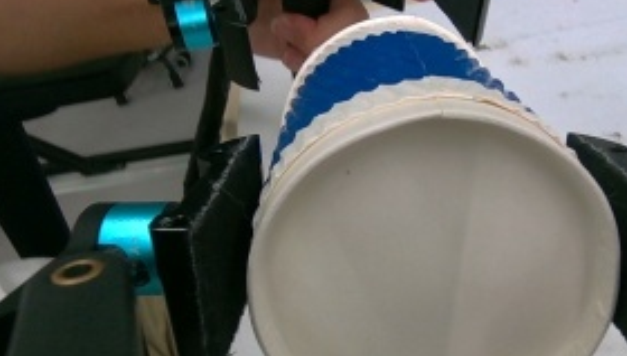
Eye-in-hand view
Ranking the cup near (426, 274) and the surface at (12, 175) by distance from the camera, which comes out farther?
the surface at (12, 175)

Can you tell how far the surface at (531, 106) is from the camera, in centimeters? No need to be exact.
35 cm

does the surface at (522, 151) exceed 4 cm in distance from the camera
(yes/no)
yes

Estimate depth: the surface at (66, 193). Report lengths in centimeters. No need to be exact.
152 cm

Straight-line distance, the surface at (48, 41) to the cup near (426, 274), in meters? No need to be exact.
0.39 m

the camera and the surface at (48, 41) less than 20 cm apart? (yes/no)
no

